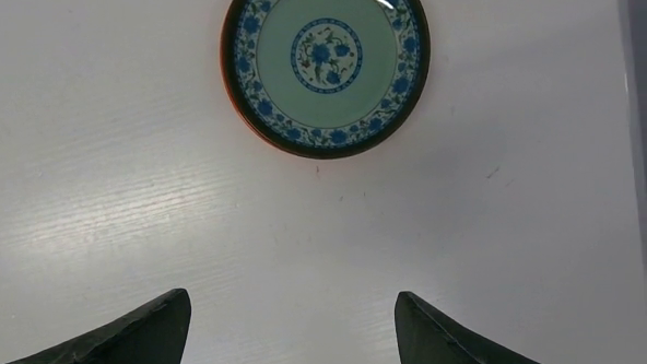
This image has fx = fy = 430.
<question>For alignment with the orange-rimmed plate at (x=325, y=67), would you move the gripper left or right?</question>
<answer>Right</answer>
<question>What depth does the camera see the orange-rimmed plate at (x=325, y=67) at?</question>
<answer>32.3 cm</answer>
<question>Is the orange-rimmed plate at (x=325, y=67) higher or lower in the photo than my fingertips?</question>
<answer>Higher</answer>
